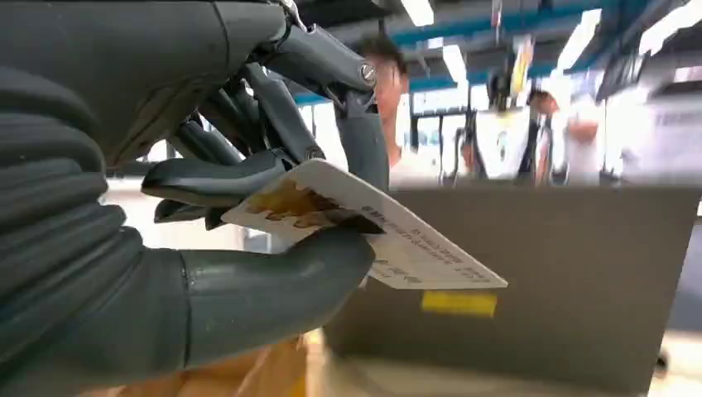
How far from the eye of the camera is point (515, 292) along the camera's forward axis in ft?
1.092

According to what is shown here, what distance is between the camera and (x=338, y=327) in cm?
41.5

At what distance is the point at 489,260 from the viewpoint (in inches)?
13.08

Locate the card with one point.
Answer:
(372, 236)
